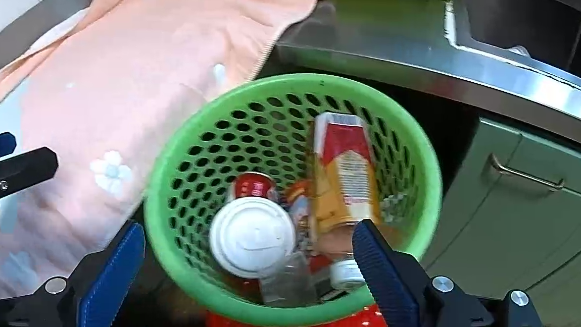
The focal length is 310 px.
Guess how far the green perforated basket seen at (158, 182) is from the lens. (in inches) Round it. about 11 inches
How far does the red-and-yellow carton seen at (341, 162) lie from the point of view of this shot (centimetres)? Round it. about 27 centimetres
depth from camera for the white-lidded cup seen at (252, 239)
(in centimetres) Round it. about 32 centimetres
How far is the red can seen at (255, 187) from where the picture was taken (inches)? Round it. about 14 inches
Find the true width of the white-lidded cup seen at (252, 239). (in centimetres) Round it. about 9 centimetres
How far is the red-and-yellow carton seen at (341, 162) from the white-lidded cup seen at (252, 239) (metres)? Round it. about 0.13 metres
